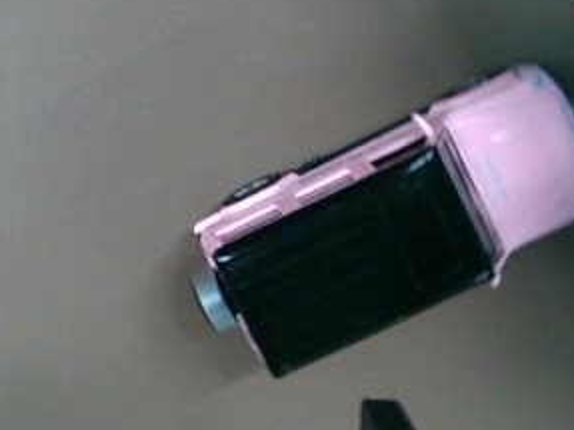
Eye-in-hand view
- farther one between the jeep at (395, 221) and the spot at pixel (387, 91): the spot at pixel (387, 91)
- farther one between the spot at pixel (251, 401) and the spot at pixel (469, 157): the spot at pixel (251, 401)
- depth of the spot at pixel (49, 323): 27.3 centimetres
